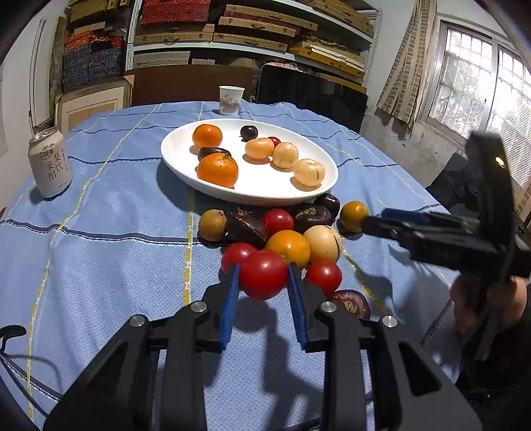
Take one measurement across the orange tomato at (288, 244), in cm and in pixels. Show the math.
Real size ≈ 3.4 cm
Edge pixels: (274, 234), (309, 259)
Size in pixels = √((309 - 274)² + (259 - 234)²) = 43 px
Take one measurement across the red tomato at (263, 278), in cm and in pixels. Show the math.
Real size ≈ 2.9 cm
Edge pixels: (263, 249), (263, 300)
Size in pixels = 300 - 249 = 51 px
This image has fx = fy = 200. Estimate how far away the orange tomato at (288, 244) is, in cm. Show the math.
Distance from the camera = focal length × real size / size in pixels = 200 × 3.4 / 43 = 15.8 cm
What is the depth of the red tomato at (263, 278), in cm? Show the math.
Distance from the camera = focal length × real size / size in pixels = 200 × 2.9 / 51 = 11.4 cm
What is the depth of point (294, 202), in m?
0.211
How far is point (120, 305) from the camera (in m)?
0.115
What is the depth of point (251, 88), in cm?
122.2
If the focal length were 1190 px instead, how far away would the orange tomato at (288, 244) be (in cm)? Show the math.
Distance from the camera = focal length × real size / size in pixels = 1190 × 3.4 / 43 = 94.1 cm
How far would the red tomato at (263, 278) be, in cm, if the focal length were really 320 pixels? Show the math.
Distance from the camera = focal length × real size / size in pixels = 320 × 2.9 / 51 = 18.2 cm
